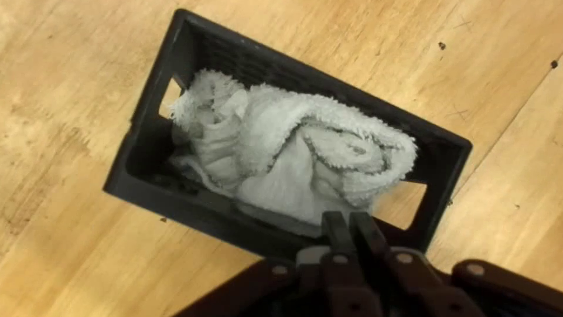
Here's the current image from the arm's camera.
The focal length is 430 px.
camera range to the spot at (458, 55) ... 12.7 in
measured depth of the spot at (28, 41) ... 11.3 in
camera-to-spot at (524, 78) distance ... 12.9 in
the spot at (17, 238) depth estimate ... 11.4 in
